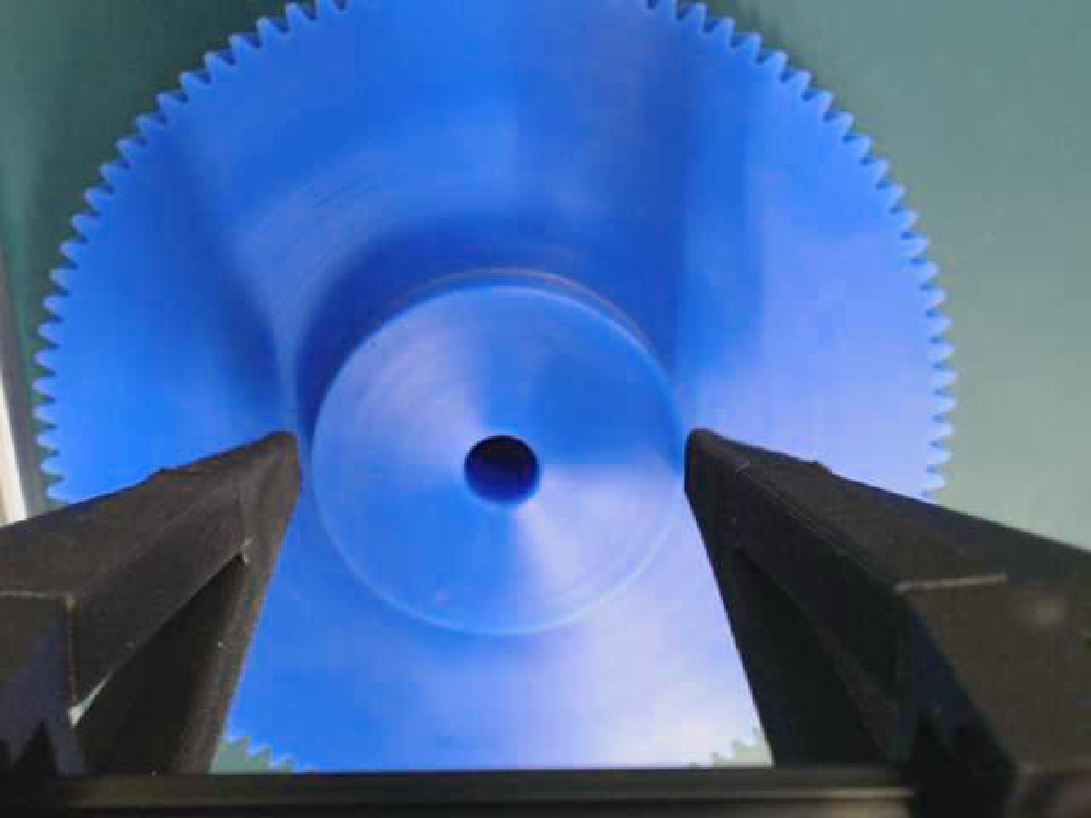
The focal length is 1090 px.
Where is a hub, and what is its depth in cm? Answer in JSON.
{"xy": [496, 495], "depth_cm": 17.6}
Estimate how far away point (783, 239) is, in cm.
17.3
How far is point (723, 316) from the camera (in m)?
0.175
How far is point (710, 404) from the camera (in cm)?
18.0
